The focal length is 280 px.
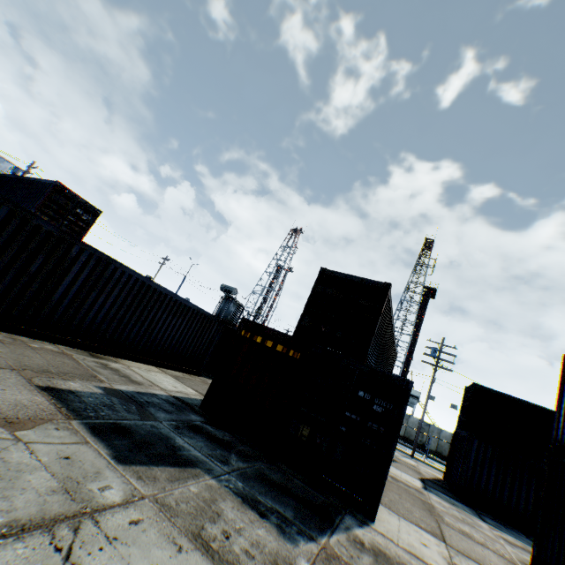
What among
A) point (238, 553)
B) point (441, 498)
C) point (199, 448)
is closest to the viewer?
point (238, 553)

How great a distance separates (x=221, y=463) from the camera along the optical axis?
17.6 ft

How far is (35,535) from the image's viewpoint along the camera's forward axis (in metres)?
2.36

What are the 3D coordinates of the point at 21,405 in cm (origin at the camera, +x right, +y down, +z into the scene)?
(-391, 185, 423)

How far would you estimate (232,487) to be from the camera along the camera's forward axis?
4.65 meters

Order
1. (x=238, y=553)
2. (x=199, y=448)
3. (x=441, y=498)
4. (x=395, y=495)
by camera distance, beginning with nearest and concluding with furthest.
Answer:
(x=238, y=553) → (x=199, y=448) → (x=395, y=495) → (x=441, y=498)

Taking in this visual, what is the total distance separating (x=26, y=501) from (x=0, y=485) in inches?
12.4

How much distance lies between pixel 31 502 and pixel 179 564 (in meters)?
1.52

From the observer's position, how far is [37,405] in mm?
4438

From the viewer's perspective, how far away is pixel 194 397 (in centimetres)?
954

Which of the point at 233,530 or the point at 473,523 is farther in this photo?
the point at 473,523

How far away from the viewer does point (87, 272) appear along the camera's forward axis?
8.69 meters

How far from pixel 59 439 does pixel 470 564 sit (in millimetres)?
8293

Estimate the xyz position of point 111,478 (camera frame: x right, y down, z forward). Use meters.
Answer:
(-2.13, 2.44, 3.52)

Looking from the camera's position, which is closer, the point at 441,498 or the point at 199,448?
the point at 199,448

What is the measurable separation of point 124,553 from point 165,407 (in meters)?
4.89

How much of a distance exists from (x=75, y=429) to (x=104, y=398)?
5.97ft

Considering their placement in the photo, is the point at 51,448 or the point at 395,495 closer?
the point at 51,448

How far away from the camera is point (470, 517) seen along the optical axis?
10414 millimetres

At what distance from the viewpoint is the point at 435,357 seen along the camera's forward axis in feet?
76.9

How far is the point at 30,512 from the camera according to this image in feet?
8.37

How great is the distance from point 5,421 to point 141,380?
5.23 meters

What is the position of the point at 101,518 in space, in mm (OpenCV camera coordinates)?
(-1815, 2374, 2840)
